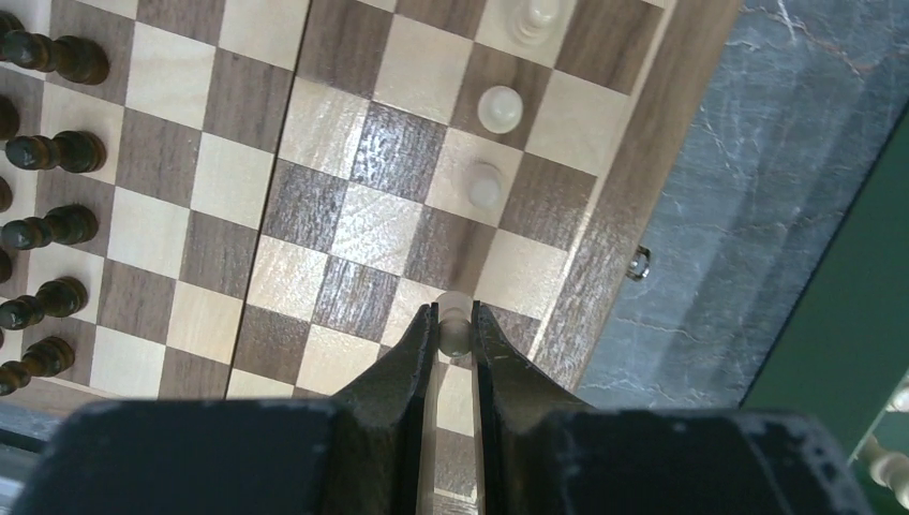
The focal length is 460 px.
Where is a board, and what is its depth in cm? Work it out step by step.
Location: (295, 138)
Edges: (14, 199), (654, 199)
Size in the image = 654 - 14 = 640 px
Physical size ≈ 25.0 cm
Distance from the camera = focal length · physical size / size in the image = 460 · 25.0 / 640 = 18.0 cm
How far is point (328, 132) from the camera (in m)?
0.172
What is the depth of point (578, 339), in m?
0.193
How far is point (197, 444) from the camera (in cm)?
3.2
